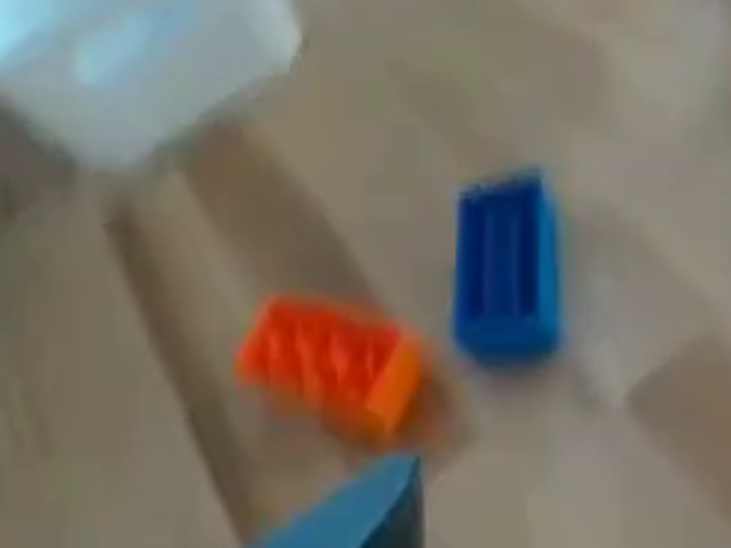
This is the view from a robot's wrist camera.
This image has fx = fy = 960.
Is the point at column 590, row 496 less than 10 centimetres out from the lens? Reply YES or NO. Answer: NO.
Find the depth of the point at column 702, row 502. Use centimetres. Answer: 26.7
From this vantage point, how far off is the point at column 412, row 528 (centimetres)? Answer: 9.5
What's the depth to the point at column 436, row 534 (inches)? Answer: 11.9
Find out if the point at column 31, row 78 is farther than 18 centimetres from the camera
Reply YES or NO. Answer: YES.
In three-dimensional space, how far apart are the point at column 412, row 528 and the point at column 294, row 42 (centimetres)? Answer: 41.5
